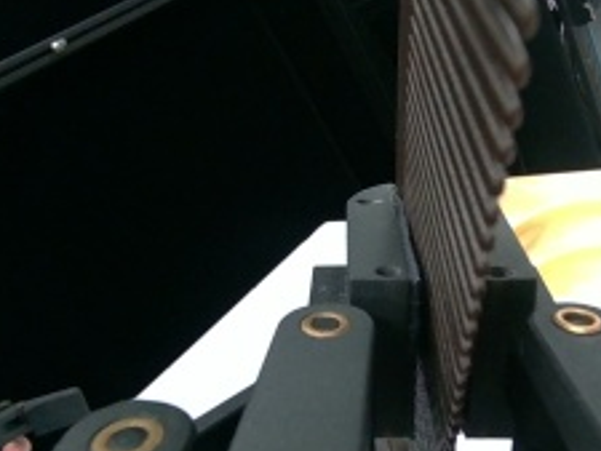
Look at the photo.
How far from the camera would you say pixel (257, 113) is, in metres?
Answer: About 1.397 metres
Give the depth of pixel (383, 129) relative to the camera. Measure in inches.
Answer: About 61.0 inches
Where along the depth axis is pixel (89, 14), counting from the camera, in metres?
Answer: About 1.188 metres
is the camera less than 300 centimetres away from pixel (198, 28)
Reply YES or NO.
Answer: YES
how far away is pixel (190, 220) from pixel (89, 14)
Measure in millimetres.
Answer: About 447 millimetres
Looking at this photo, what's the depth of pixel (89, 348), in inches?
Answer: About 48.1 inches
